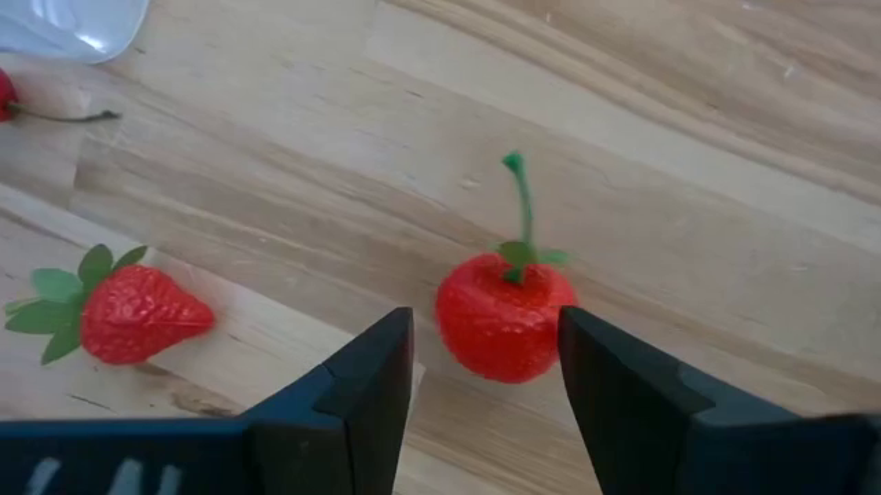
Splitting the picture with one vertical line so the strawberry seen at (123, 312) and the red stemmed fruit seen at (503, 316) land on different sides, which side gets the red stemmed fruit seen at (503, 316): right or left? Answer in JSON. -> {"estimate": "right"}
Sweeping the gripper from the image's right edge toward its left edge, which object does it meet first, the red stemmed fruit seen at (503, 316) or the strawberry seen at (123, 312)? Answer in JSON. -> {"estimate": "the red stemmed fruit"}
